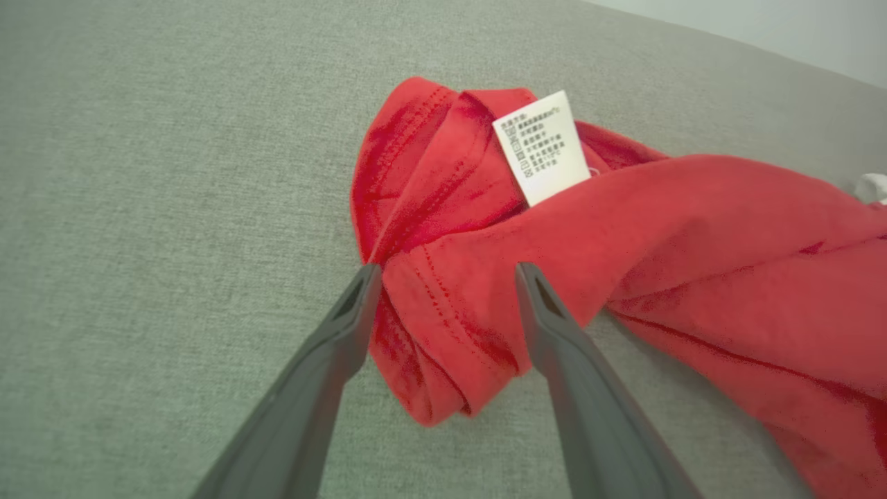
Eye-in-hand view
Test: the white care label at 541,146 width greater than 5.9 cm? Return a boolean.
false

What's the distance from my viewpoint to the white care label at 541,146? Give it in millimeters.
118

